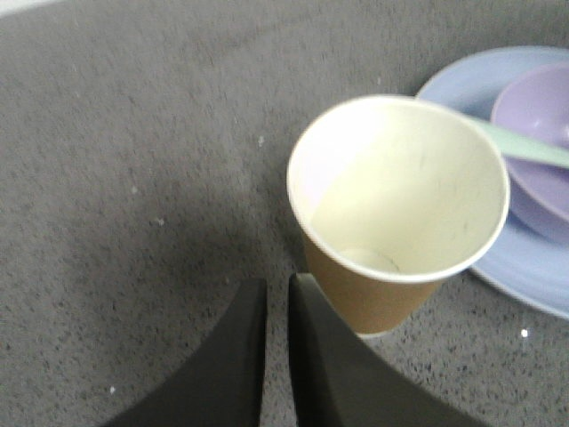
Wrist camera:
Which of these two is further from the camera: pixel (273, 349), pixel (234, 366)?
pixel (273, 349)
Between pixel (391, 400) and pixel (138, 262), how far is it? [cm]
24.8cm
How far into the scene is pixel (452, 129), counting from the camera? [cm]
19.2cm
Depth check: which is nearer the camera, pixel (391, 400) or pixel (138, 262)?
pixel (391, 400)
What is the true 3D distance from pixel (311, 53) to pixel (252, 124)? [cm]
9.3cm
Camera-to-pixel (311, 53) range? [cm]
38.3cm
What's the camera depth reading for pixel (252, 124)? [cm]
34.5cm
